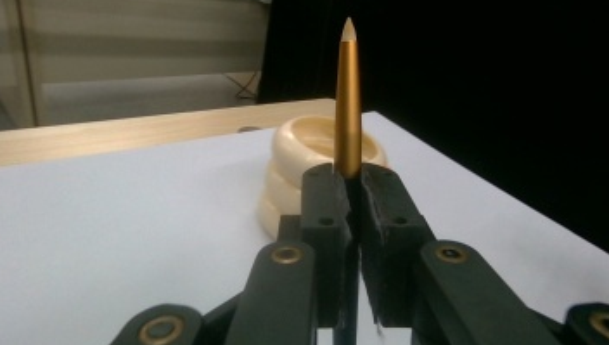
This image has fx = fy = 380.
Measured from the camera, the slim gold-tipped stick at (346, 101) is 8.7 centimeters away.
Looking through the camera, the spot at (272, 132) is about 51.9 centimeters away.
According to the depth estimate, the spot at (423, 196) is 47.6 centimeters from the camera.
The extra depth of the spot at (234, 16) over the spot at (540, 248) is 128.0 centimeters.
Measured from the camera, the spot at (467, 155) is 107.9 centimeters away.
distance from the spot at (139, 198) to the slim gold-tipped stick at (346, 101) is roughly 30.7 centimeters
